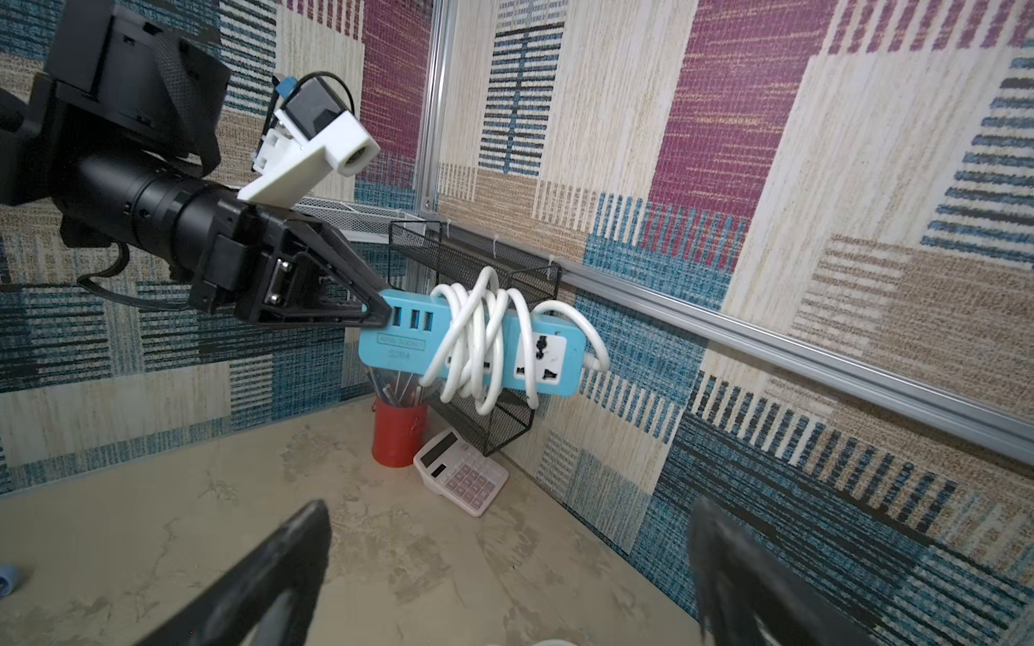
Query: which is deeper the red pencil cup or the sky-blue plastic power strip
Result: the red pencil cup
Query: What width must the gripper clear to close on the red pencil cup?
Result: 0.084 m
